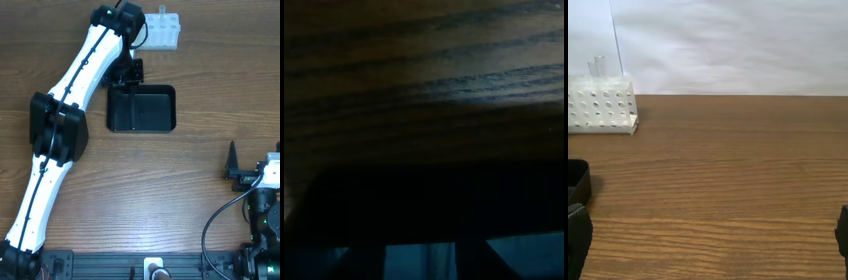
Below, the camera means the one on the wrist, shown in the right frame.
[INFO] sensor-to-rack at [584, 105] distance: 17.6 inches.
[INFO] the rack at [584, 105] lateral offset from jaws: Left: 9.2 inches.
